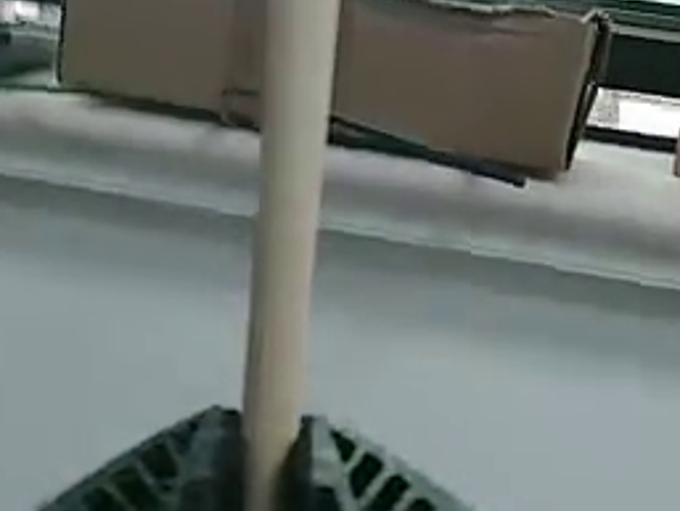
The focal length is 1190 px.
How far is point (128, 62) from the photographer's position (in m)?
0.41

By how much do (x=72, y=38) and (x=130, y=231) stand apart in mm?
74

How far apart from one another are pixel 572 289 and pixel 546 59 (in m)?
0.09

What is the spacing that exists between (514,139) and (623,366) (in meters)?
0.10

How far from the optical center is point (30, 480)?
0.47 meters

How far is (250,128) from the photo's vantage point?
410 millimetres

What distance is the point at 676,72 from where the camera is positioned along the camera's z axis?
48.8 cm

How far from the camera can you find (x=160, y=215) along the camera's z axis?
43.7cm

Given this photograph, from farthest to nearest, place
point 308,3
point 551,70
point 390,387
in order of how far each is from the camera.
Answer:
point 390,387 → point 551,70 → point 308,3

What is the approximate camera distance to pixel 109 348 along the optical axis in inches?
17.83

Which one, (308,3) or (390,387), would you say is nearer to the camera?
(308,3)

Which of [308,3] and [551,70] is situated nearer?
[308,3]

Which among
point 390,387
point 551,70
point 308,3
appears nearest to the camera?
point 308,3

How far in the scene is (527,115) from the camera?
15.36 inches

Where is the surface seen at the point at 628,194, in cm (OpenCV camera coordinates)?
(9.4, -2.0, 39.0)

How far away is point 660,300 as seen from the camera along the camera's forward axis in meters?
0.42

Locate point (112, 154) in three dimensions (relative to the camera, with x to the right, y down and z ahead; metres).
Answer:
(-0.079, -0.035, 0.411)

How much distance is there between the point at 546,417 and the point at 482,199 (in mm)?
93

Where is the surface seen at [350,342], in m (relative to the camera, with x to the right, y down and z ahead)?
(0.004, 0.032, 0.438)

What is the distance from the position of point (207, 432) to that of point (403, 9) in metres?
0.29

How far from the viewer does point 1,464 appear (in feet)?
1.54

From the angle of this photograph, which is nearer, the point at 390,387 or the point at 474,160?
the point at 474,160

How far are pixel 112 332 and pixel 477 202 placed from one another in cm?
15.2
